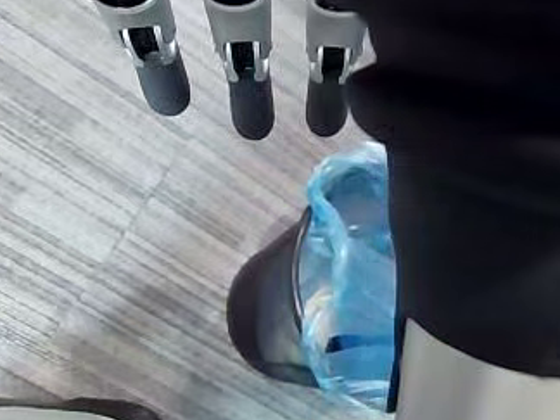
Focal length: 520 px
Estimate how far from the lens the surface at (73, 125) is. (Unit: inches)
~22.9 inches
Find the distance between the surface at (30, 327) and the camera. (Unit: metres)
~0.540 metres
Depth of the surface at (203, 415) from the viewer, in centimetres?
~56.4 centimetres
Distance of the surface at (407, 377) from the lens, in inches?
~2.8 inches
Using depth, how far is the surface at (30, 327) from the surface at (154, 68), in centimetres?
~44.8 centimetres
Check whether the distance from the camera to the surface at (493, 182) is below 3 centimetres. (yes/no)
No
